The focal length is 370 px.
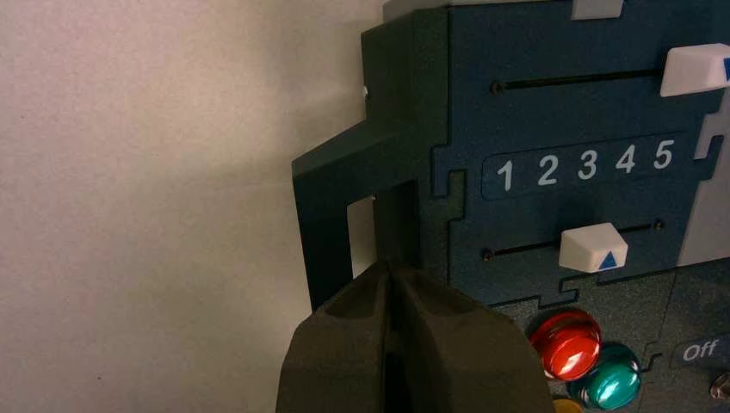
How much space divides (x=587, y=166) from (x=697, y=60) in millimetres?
37

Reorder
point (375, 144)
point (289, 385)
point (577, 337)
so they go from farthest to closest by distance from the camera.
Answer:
point (577, 337) → point (375, 144) → point (289, 385)

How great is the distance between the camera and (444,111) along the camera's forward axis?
0.094m

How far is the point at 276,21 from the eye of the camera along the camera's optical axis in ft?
0.419

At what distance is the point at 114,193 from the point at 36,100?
0.124 ft

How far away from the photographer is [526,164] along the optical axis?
104 mm

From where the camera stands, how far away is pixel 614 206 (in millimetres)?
119

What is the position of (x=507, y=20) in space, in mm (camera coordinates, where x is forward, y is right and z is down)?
(91, 35, -46)

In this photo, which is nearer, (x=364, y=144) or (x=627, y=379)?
(x=364, y=144)

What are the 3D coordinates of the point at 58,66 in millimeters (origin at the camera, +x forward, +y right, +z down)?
(122, -101, -47)

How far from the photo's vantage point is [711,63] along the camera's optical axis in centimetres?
9.8

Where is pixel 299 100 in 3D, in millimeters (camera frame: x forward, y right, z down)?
(138, -24, -40)

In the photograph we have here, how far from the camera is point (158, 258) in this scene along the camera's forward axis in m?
0.152

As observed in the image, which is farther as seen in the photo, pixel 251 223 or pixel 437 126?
pixel 251 223

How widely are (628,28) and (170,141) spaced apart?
149 millimetres

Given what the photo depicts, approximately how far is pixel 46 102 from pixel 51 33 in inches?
0.89

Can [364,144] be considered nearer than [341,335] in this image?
No

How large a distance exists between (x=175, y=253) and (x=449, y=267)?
111mm

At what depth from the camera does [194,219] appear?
149 mm

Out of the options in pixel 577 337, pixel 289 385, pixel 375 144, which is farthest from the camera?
pixel 577 337

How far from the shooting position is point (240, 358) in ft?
0.575

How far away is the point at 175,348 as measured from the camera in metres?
0.167
